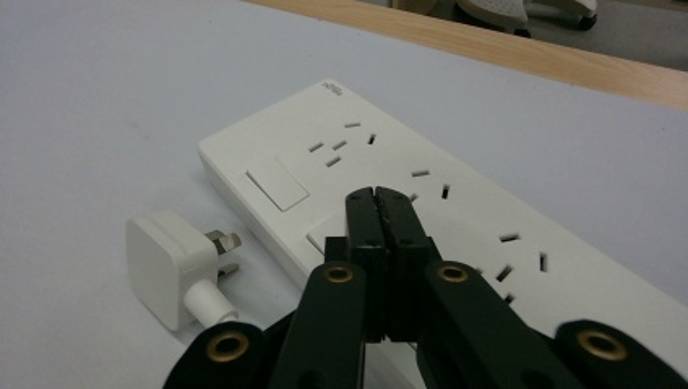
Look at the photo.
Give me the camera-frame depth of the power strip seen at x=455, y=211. 13.9 centimetres
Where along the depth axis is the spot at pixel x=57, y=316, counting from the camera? 14.0 centimetres
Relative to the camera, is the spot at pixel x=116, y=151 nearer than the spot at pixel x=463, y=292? Nope
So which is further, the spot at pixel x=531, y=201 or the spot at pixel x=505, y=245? The spot at pixel x=531, y=201
